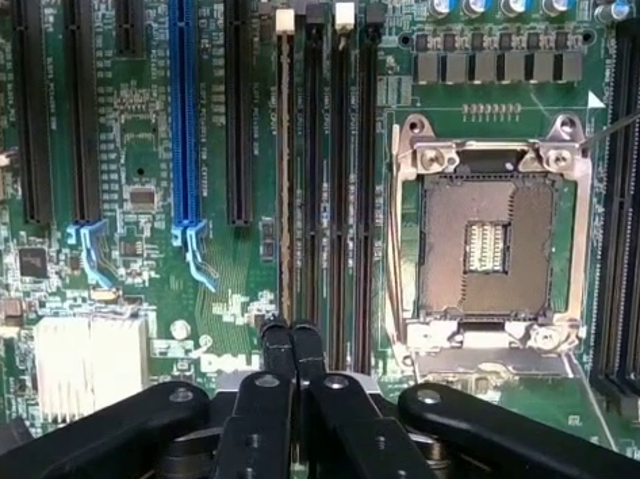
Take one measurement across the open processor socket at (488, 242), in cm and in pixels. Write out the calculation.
Physical span ≈ 8.5 cm
Edge pixels: (484, 362), (492, 141)
Span in pixels = √((492 − 484)² + (362 − 141)²) = 221 px
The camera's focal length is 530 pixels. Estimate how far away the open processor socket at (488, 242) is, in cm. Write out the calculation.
Depth = focal length × physical span / span in pixels = 530 × 8.5 / 221 = 20.4 cm
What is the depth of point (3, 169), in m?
0.21
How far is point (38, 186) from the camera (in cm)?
20.9
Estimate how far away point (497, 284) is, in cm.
20.7
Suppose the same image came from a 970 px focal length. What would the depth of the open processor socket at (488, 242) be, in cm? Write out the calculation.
Depth = focal length × physical span / span in pixels = 970 × 8.5 / 221 = 37.3 cm
